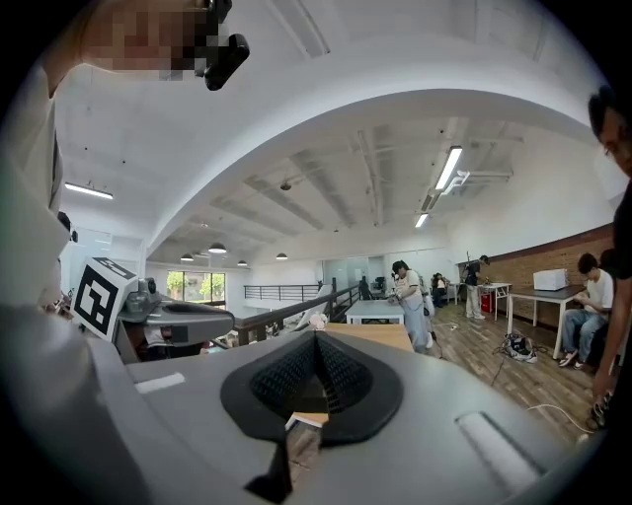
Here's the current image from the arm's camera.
Question: How far would I have to move to get from pixel column 230, row 164 to pixel column 389, row 241 in a straight line? (in m)
Answer: 5.90 m

Question: Say how far pixel column 271, row 180 is from pixel column 403, row 142. (in m)
Answer: 2.93 m

Question: Of pixel column 353, row 310 and pixel column 282, row 168, which sits deeper in the scene?
Answer: Pixel column 282, row 168

Question: Looking at this photo, what's the depth of pixel column 271, row 180? (in m)
Answer: 3.32 m

Question: Estimate the distance between the camera and pixel column 342, row 170. (in m)
Answer: 2.99 m

